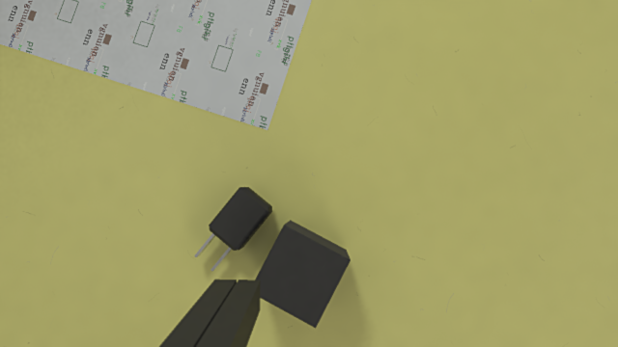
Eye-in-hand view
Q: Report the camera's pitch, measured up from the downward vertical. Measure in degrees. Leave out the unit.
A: 4
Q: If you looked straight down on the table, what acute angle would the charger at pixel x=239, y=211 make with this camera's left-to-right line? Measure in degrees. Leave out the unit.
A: 51
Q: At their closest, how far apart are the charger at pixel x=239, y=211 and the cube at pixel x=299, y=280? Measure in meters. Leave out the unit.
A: 0.012
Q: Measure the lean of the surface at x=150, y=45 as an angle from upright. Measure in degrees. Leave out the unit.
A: 90
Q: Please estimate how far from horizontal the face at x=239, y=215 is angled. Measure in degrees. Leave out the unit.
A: 0
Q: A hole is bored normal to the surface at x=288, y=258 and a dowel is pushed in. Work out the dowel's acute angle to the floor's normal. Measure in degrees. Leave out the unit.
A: 0
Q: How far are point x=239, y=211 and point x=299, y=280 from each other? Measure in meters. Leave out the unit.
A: 0.054
